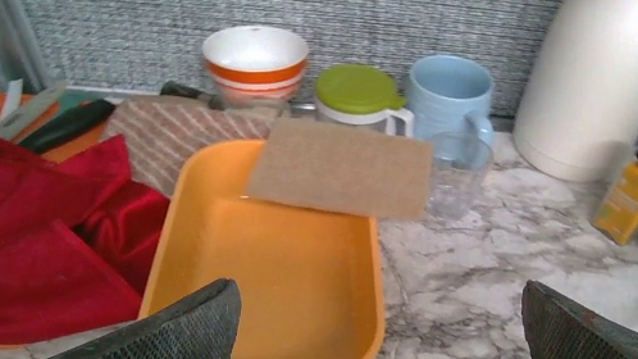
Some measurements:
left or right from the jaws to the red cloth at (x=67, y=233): left
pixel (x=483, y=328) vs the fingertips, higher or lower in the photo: lower
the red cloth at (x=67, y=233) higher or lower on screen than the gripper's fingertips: higher
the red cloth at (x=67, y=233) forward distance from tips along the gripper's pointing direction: 6.0 inches
